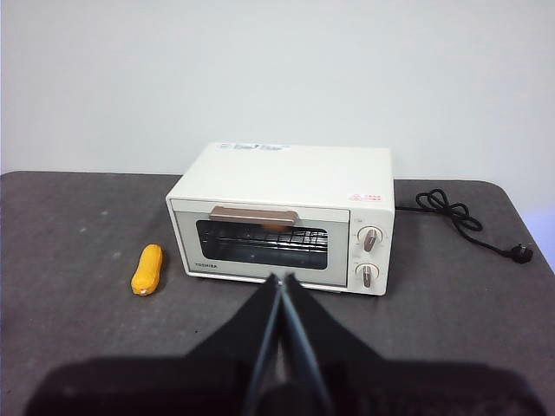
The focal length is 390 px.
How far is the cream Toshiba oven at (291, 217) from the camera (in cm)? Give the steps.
Real span ≈ 35.2 cm
Endpoints: (169, 211), (393, 222)
Span in pixels = √((393 − 169)² + (222 − 211)²) = 224 px
Distance from the camera = focal length × real span ÷ span in pixels = 390 × 35.2 ÷ 224 = 61.3 cm
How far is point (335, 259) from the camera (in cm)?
63.5
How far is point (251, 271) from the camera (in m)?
0.69
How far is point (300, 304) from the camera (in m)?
0.10
